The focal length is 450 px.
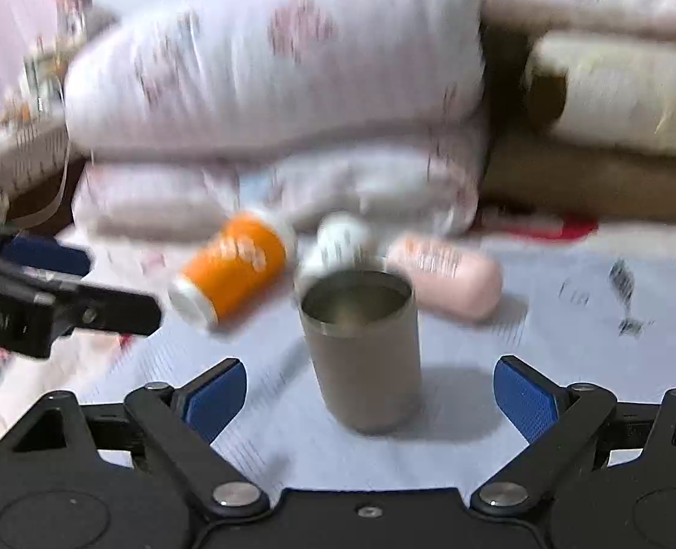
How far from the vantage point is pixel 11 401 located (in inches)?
14.76

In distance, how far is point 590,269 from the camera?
0.43 metres

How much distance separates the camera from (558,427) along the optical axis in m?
0.07

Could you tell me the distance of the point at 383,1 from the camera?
1.374 ft

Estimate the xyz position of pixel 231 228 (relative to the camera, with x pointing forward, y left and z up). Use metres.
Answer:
(0.480, 0.116, 0.049)

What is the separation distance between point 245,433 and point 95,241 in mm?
531

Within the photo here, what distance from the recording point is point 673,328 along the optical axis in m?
0.33

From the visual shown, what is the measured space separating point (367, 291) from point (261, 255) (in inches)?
7.74

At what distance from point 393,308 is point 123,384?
0.27m

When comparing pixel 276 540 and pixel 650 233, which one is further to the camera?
pixel 650 233

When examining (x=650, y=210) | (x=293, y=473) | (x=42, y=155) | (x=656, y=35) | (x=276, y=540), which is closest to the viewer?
(x=276, y=540)

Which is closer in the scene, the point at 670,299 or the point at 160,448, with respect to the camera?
the point at 160,448

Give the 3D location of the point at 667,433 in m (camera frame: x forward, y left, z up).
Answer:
(0.064, -0.061, -0.030)

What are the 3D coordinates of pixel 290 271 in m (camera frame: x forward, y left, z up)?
(0.516, 0.055, 0.003)

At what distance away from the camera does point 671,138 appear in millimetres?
440

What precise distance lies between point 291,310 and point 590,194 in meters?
0.41

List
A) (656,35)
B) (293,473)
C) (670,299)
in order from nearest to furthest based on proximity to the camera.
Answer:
(293,473), (670,299), (656,35)

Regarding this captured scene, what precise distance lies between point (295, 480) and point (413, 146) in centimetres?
38.5

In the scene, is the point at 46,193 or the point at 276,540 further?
the point at 46,193

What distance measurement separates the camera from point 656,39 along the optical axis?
0.41m

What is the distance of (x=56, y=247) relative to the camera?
9.38 inches

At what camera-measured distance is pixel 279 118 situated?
516 millimetres

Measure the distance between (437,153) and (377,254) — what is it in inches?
5.93
